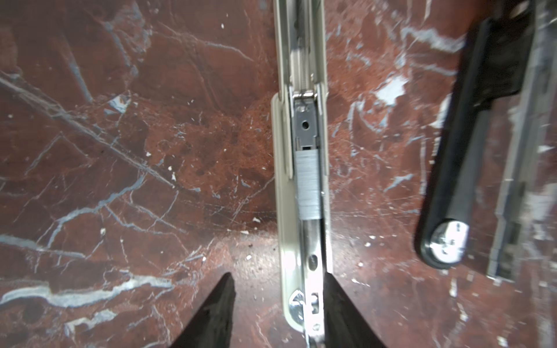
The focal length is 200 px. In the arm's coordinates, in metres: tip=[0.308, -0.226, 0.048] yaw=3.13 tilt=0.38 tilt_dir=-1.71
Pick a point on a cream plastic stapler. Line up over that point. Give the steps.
Cream plastic stapler: pixel (284, 211)
Spot straight below the gripper: (272, 245)
Error right in the picture ≈ 0.007 m
Error up in the picture ≈ 0.026 m
Picture right, in the arm's axes = (cos(yaw), sin(yaw)) = (cos(3.13), sin(3.13)) = (-1.000, 0.012)
Picture up, in the arm's axes = (-sin(yaw), cos(yaw)) = (-0.012, -1.000)
Move = error right · picture right + error up · picture up = 0.007 · (-1.000, 0.012) + 0.026 · (-0.012, -1.000) = (-0.007, -0.026) m
New position = tip + move = (0.308, -0.226) + (-0.007, -0.026) = (0.301, -0.252) m
Length of the move = √((-0.007)² + (-0.026)²) = 0.027 m
Lined up to begin with (within 0.02 m)? 0.027 ≥ 0.02, so no
